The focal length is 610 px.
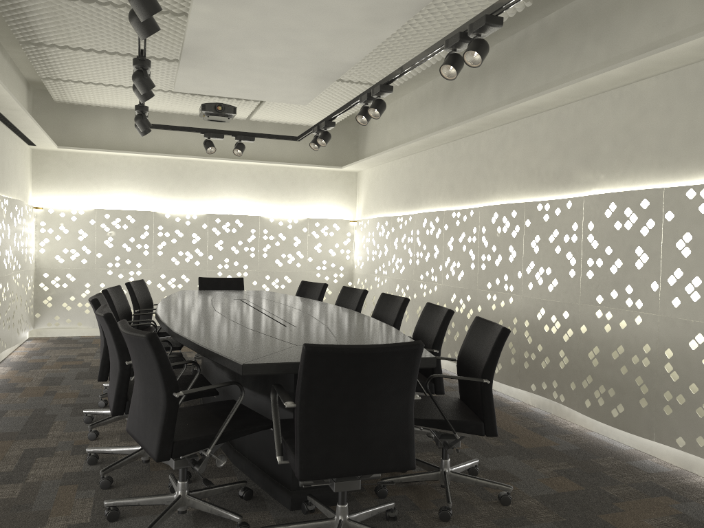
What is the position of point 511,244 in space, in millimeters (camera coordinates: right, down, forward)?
(1142, -141, 4374)

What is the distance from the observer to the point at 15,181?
5716mm

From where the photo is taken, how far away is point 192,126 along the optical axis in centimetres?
707

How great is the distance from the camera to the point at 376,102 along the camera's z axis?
3.81 metres

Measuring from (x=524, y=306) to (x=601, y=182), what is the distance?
1019 millimetres

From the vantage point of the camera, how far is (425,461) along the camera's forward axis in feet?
9.14

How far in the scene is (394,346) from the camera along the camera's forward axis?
1974mm

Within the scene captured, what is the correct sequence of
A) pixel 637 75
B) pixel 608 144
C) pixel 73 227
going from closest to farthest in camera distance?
pixel 637 75
pixel 608 144
pixel 73 227

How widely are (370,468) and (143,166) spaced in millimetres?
5741

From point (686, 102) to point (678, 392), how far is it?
1449 millimetres

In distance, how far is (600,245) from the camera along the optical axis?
3.52m

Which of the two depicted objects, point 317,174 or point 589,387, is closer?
point 589,387

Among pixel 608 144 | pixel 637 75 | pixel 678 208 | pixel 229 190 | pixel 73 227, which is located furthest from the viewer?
pixel 229 190

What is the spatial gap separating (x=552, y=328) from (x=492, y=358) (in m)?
1.75

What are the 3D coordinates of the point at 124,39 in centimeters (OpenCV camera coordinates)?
(-162, -160, 434)

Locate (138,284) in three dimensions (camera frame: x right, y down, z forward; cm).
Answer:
(-171, 16, 489)

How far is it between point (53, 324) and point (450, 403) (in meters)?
5.29

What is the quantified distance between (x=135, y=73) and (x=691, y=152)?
2.92m

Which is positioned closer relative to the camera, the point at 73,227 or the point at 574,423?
the point at 574,423

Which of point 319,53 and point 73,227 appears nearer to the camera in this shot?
point 319,53

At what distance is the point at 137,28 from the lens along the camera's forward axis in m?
2.44

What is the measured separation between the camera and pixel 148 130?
15.5 feet

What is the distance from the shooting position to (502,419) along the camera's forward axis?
3.87 m
